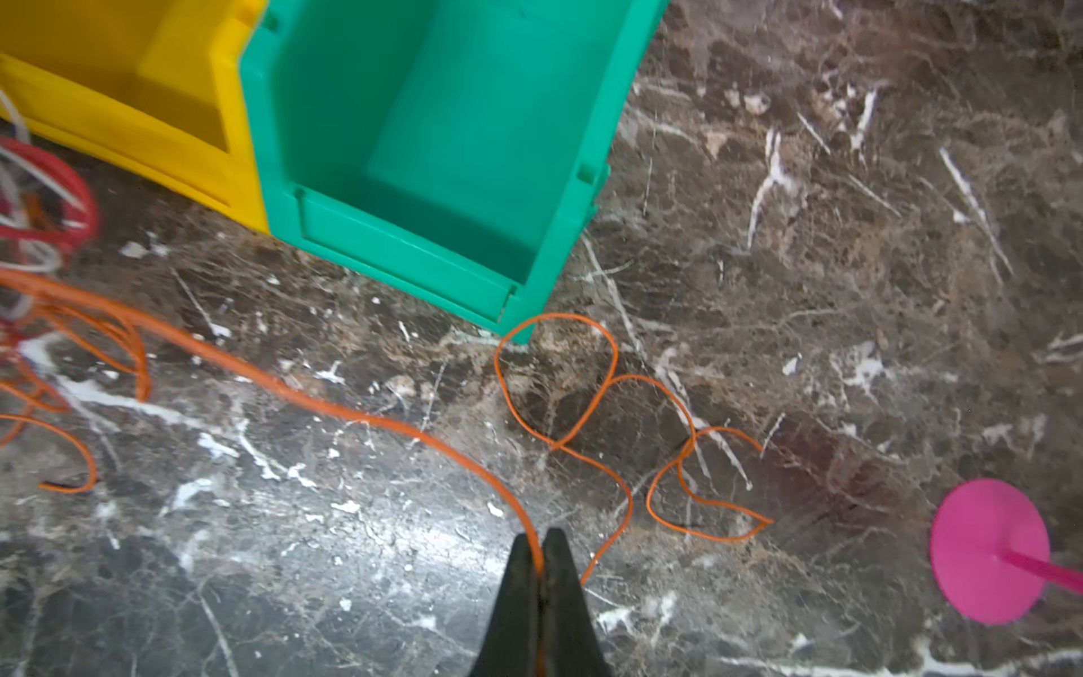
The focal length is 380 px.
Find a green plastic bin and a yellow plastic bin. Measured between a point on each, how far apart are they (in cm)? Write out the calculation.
Green plastic bin: pixel (434, 116), depth ≈ 20.2 cm
Yellow plastic bin: pixel (118, 74), depth ≈ 18.3 cm
Difference in the image plane ≈ 14.8 cm
Depth difference = 20.2 - 18.3 = 1.9 cm
Total distance = sqrt(difference in the image plane^2 + depth difference^2) = sqrt(14.8^2 + 1.9^2) = 14.9 cm
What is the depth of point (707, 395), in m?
0.21
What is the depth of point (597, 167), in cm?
13.2
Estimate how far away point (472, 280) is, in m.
0.16
